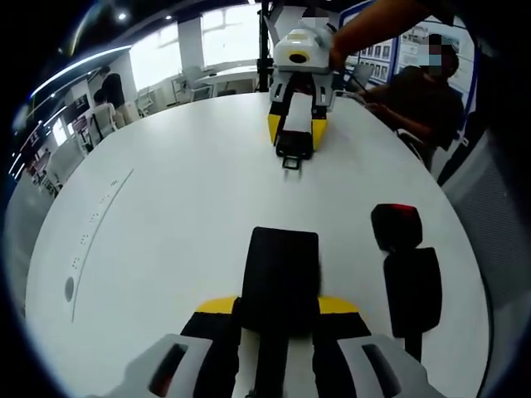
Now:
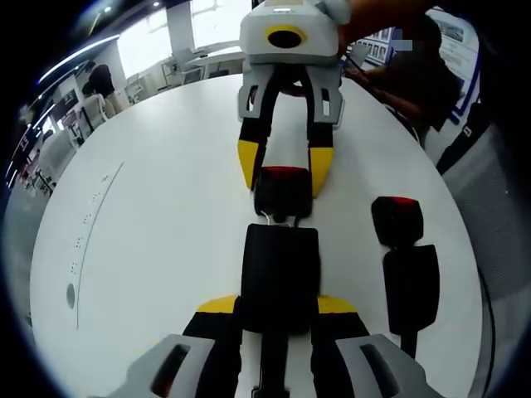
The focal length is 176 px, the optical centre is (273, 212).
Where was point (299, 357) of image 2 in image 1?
[299, 361]
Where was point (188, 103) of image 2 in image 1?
[197, 118]
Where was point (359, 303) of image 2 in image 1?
[360, 304]
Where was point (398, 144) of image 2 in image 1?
[397, 157]
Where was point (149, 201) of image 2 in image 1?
[157, 205]
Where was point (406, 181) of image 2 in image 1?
[405, 191]
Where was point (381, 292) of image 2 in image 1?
[382, 295]
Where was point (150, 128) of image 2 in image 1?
[160, 139]
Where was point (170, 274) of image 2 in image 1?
[172, 273]
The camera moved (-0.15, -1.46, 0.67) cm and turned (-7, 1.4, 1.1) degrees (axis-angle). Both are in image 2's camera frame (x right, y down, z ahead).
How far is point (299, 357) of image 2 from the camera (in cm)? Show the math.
Same point in image 1: (299, 361)
Lens distortion: too large to triangulate
Depth ≈ 9.6 cm
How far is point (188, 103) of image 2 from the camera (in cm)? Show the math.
Same point in image 1: (197, 118)
Lens distortion: too large to triangulate
Depth ≈ 32.6 cm
